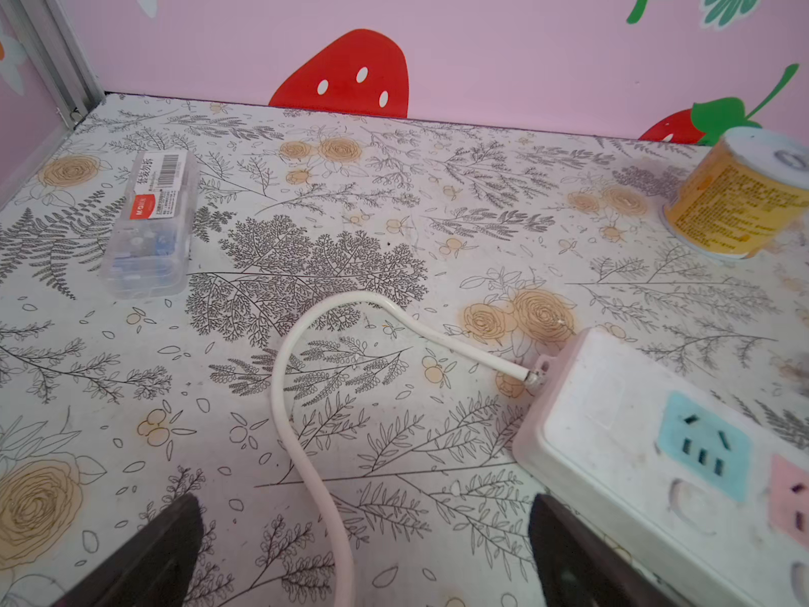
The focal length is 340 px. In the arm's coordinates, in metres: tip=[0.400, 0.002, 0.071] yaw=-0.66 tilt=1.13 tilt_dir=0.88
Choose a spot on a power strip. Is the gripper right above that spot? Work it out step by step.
Power strip: at (724, 509)
Going straight down, the gripper lands at: (357, 545)
Offset right in the picture ≈ 0.145 m
Offset up in the picture ≈ 0.007 m
Picture right, in the arm's axes = (cos(yaw), sin(yaw)) = (cos(-0.66), sin(-0.66)) = (0.790, -0.613)
Picture up, in the arm's axes = (-sin(yaw), cos(yaw)) = (0.613, 0.790)
Move = offset right * picture right + offset up * picture up = 0.145 * (0.790, -0.613) + 0.007 * (0.613, 0.790) = (0.119, -0.083) m
Goal = tip + move = (0.400, 0.002) + (0.119, -0.083) = (0.519, -0.081) m
Distance to move = sqrt(0.119^2 + (-0.083)^2) = 0.145 m
Lined up (within 0.02 m)? 0.145 >= 0.02, so no
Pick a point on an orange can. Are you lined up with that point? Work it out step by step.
Orange can: at (761, 178)
Going straight down, the gripper lands at: (357, 545)
Offset right in the picture ≈ 0.271 m
Offset up in the picture ≈ 0.190 m
Picture right, in the arm's axes = (cos(yaw), sin(yaw)) = (cos(-0.66), sin(-0.66)) = (0.790, -0.613)
Picture up, in the arm's axes = (-sin(yaw), cos(yaw)) = (0.613, 0.790)
Move = offset right * picture right + offset up * picture up = 0.271 * (0.790, -0.613) + 0.190 * (0.613, 0.790) = (0.331, -0.016) m
Goal = tip + move = (0.400, 0.002) + (0.331, -0.016) = (0.731, -0.014) m
Distance to move = sqrt(0.331^2 + (-0.016)^2) = 0.331 m
Lined up (within 0.02 m)? 0.331 >= 0.02, so no
